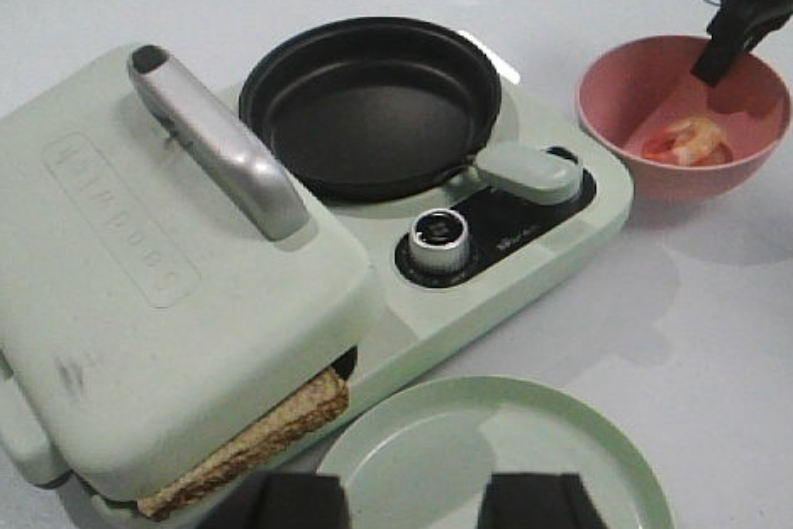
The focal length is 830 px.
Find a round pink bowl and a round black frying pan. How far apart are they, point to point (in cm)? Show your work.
Round pink bowl: pixel (639, 87), depth ≈ 58.8 cm
Round black frying pan: pixel (375, 107), depth ≈ 55.4 cm
Gap in the image plane ≈ 18.6 cm
Depth gap = 58.8 - 55.4 = 3.4 cm
Distance = √(gap in the image plane² + depth gap²) = √(18.6² + 3.4²) = 18.9 cm
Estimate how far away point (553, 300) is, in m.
0.521
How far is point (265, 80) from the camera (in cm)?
55.1
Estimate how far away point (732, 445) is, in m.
0.456
